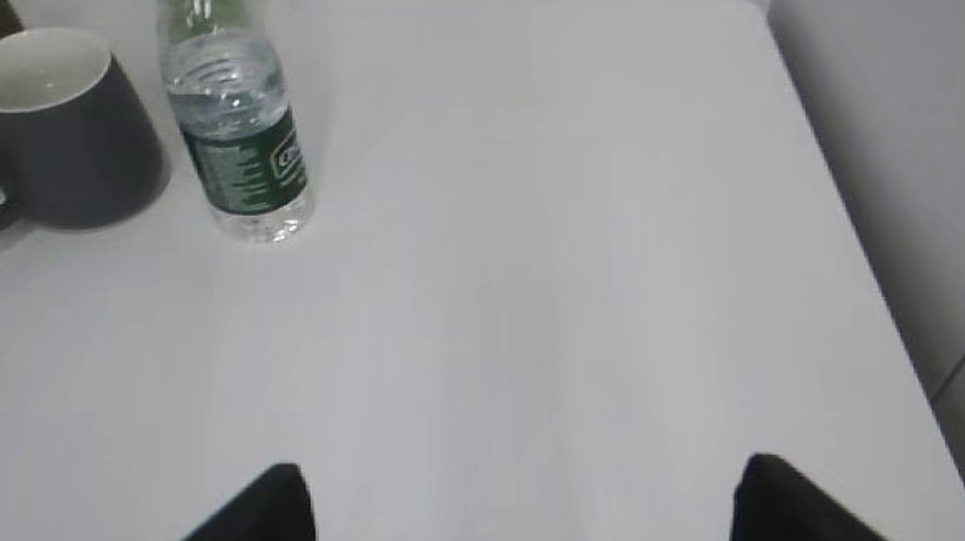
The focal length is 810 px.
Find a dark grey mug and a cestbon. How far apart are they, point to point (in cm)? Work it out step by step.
Dark grey mug: at (67, 128), depth: about 40.2 cm
Cestbon: at (231, 128), depth: about 40.4 cm
Offset across the image: about 7.9 cm
Depth offset = 40.4 - 40.2 = 0.2 cm
Straight-line distance = sqrt(offset across the image^2 + depth offset^2) = sqrt(7.9^2 + 0.2^2) = 7.9 cm
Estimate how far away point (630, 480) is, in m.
0.389
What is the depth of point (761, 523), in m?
0.107
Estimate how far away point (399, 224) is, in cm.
48.4
